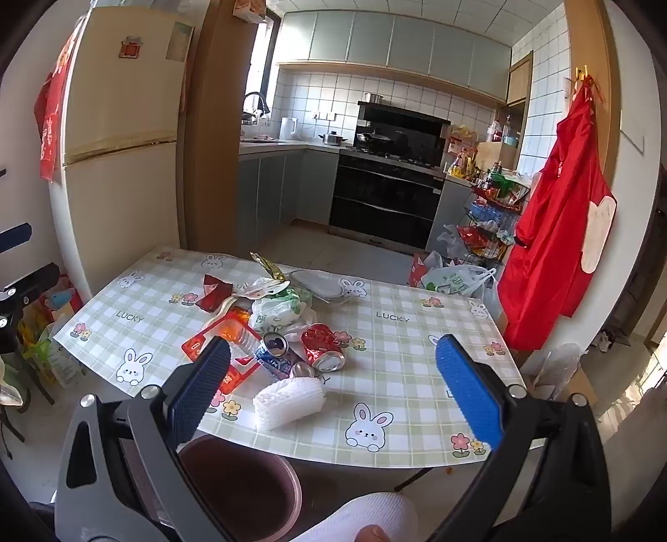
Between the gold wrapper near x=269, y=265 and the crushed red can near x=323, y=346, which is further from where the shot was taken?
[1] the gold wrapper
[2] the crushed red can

[1]

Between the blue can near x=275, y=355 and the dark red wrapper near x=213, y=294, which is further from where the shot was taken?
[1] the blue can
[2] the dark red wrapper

[2]

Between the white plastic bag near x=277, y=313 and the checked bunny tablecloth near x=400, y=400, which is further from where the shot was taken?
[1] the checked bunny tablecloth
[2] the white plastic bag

[2]

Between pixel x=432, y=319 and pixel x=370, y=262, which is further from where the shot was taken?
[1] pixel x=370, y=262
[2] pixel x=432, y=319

[1]

